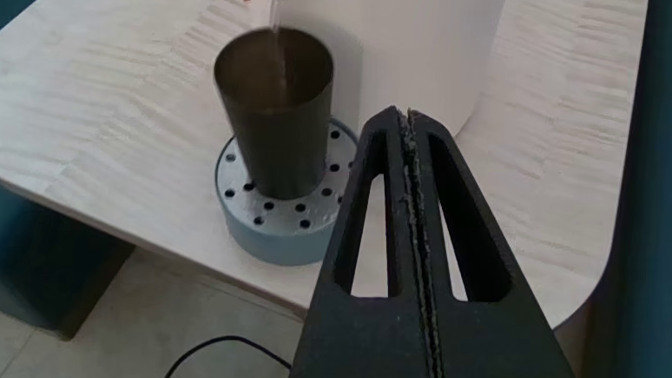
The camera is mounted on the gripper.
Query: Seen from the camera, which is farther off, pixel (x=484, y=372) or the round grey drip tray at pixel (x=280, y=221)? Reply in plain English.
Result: Between pixel (x=484, y=372) and the round grey drip tray at pixel (x=280, y=221), the one lying at greater depth is the round grey drip tray at pixel (x=280, y=221).
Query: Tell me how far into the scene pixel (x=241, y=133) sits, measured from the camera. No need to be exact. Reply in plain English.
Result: Pixel (x=241, y=133) appears at a camera distance of 367 mm.
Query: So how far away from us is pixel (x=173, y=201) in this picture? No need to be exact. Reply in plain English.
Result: The scene depth at pixel (x=173, y=201) is 490 mm.
